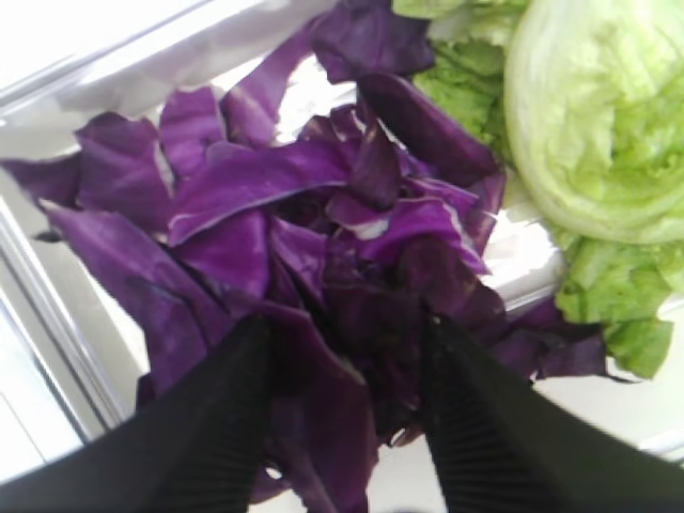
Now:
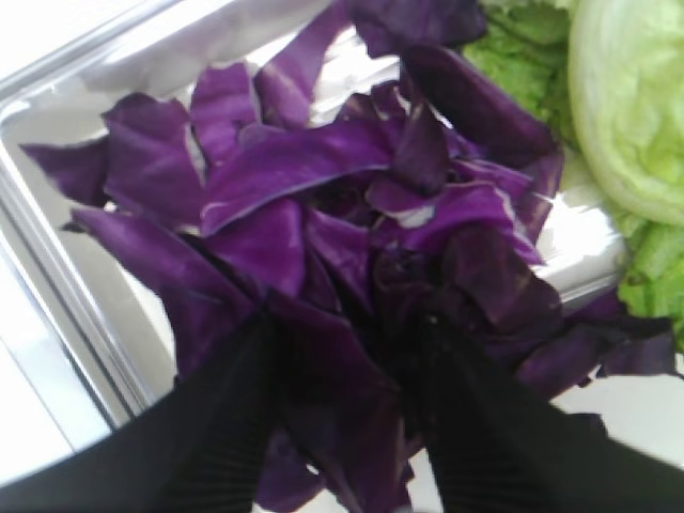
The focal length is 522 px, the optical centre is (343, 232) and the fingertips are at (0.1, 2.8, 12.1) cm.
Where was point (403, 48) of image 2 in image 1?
[359, 76]
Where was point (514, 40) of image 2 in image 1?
[460, 70]
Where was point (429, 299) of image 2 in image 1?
[386, 303]
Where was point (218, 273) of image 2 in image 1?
[188, 277]
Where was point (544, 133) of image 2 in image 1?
[487, 155]
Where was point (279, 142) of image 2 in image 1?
[244, 159]
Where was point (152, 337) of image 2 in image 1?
[118, 341]
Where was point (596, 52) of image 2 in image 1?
[527, 85]
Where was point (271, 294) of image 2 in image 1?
[237, 296]
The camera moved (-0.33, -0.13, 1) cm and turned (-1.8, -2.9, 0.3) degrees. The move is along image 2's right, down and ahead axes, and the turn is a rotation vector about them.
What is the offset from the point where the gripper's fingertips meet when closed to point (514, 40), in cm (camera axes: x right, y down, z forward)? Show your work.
In image 1: (460, 70)
Lens distortion: small
With the camera's turn undone = (460, 70) rotated by (1.8, 2.9, -0.3) degrees = (489, 49)
Parallax in x = 489 - 514 = -25 px
Pixels from centre = 489 - 343 = 146 px
Depth = (focal length × move right - pixels from centre × move ahead) / parallax = (522 × (-0.33) - 146 × 1) / (-25) = (-172.26 - 146) / (-25) = -318.26 / (-25) = 12.7 cm
Right of the camera = (x - centre x) × depth / focal length = (514 - 343) × 12.7 / 522 = 4.2 cm
Down from the camera = (y - centre y) × depth / focal length = (40 - 232) × 12.7 / 522 = -4.7 cm
Offset = (right, down, depth) - fingertips = (4.2, -4.7, 12.7) - (0.1, 2.8, 12.1) = (4.1, -7.5, 0.6) cm
Between the fingers? no
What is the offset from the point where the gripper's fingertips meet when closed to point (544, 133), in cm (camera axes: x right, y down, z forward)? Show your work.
In image 1: (487, 155)
Lens distortion: small
With the camera's turn undone = (487, 155) rotated by (1.8, 2.9, -0.3) degrees = (516, 136)
Parallax in x = 516 - 544 = -28 px
Pixels from centre = 516 - 343 = 173 px
Depth = (focal length × move right - pixels from centre × move ahead) / parallax = (522 × (-0.33) - 173 × 1) / (-28) = (-172.26 - 173) / (-28) = -345.26 / (-28) = 12.3 cm
Right of the camera = (x - centre x) × depth / focal length = (544 - 343) × 12.3 / 522 = 4.7 cm
Down from the camera = (y - centre y) × depth / focal length = (133 - 232) × 12.3 / 522 = -2.3 cm
Offset = (right, down, depth) - fingertips = (4.7, -2.3, 12.3) - (0.1, 2.8, 12.1) = (4.6, -5.1, 0.2) cm
Between the fingers? no
